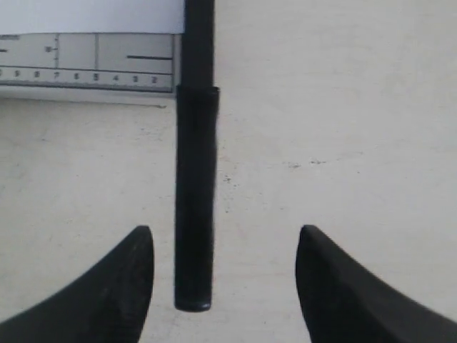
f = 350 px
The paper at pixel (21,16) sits 16.4 cm from the gripper's fingertips.
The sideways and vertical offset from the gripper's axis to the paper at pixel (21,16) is 10.6 cm to the left and 7.6 cm up.
